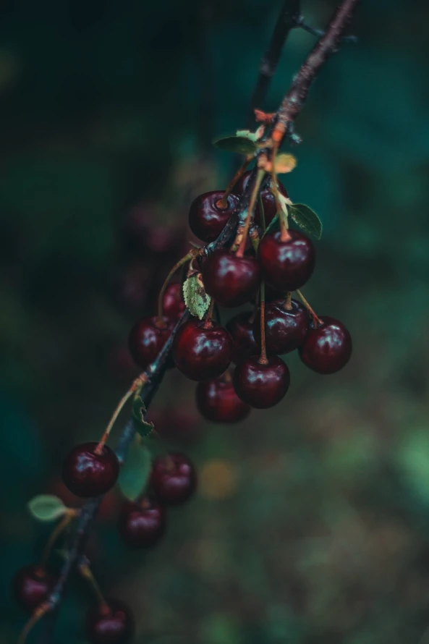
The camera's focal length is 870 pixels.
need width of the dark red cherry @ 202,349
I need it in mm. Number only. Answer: 20
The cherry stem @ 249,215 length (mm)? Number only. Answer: 27
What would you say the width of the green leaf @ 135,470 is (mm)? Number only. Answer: 11
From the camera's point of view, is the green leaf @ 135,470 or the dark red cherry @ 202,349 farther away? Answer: green leaf
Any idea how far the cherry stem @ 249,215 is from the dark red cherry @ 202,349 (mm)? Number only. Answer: 49
